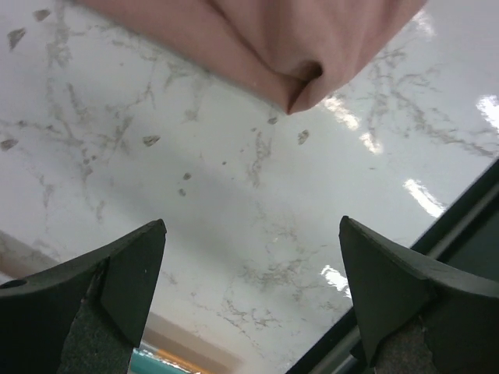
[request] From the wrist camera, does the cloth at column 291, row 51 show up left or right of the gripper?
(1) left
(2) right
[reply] 2
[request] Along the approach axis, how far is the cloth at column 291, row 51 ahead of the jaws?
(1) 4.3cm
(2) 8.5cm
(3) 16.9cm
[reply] 2
